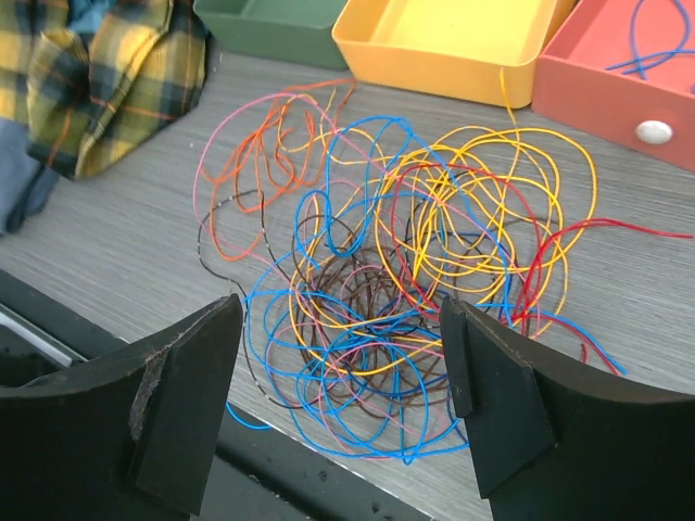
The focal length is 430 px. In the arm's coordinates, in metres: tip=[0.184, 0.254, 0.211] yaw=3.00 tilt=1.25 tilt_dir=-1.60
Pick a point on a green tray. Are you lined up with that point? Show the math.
Green tray: at (278, 29)
Where the gripper would land if lowered straight down: (427, 369)
Offset right in the picture ~ -0.118 m
Offset up in the picture ~ 0.320 m
Picture right, in the arm's axes = (cos(yaw), sin(yaw)) = (cos(3.00), sin(3.00)) = (-0.990, 0.141)
Picture up, in the arm's axes = (-sin(yaw), cos(yaw)) = (-0.141, -0.990)
Move = offset right * picture right + offset up * picture up = -0.118 * (-0.990, 0.141) + 0.320 * (-0.141, -0.990) = (0.072, -0.333) m
New position = tip + move = (0.184, 0.254) + (0.072, -0.333) = (0.256, -0.079) m
Length of the move = sqrt(0.072**2 + (-0.333)**2) = 0.341 m
Lined up (within 0.02 m)? 0.341 >= 0.02, so no
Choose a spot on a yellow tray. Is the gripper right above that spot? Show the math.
Yellow tray: at (430, 35)
Where the gripper would land if lowered straight down: (427, 369)
Offset right in the picture ~ 0.023 m
Offset up in the picture ~ 0.315 m
Picture right, in the arm's axes = (cos(yaw), sin(yaw)) = (cos(3.00), sin(3.00)) = (-0.990, 0.141)
Picture up, in the arm's axes = (-sin(yaw), cos(yaw)) = (-0.141, -0.990)
Move = offset right * picture right + offset up * picture up = 0.023 * (-0.990, 0.141) + 0.315 * (-0.141, -0.990) = (-0.067, -0.309) m
New position = tip + move = (0.184, 0.254) + (-0.067, -0.309) = (0.117, -0.055) m
Length of the move = sqrt((-0.067)**2 + (-0.309)**2) = 0.316 m
Lined up (within 0.02 m)? 0.316 >= 0.02, so no
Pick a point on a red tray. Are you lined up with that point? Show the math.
Red tray: at (606, 103)
Where the gripper would land if lowered straight down: (427, 369)
Offset right in the picture ~ 0.144 m
Offset up in the picture ~ 0.178 m
Picture right, in the arm's axes = (cos(yaw), sin(yaw)) = (cos(3.00), sin(3.00)) = (-0.990, 0.141)
Picture up, in the arm's axes = (-sin(yaw), cos(yaw)) = (-0.141, -0.990)
Move = offset right * picture right + offset up * picture up = 0.144 * (-0.990, 0.141) + 0.178 * (-0.141, -0.990) = (-0.168, -0.156) m
New position = tip + move = (0.184, 0.254) + (-0.168, -0.156) = (0.016, 0.098) m
Length of the move = sqrt((-0.168)**2 + (-0.156)**2) = 0.229 m
Lined up (within 0.02 m)? 0.229 >= 0.02, so no
